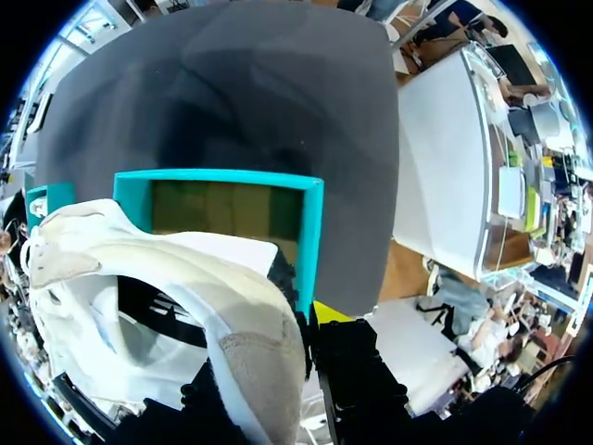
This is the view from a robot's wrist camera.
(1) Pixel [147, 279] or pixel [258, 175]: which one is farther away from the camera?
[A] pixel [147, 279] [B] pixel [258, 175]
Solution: [B] pixel [258, 175]
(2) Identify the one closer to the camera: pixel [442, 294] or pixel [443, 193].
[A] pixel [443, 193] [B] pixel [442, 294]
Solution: [A] pixel [443, 193]
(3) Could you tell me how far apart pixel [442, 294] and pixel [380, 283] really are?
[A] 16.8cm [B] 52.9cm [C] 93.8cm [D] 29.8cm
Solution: [C] 93.8cm
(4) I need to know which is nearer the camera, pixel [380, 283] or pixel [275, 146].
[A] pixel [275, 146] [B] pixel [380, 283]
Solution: [A] pixel [275, 146]
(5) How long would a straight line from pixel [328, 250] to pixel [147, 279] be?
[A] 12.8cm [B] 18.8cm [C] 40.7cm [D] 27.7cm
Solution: [C] 40.7cm
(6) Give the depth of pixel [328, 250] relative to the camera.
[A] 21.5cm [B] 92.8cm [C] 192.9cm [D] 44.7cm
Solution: [D] 44.7cm
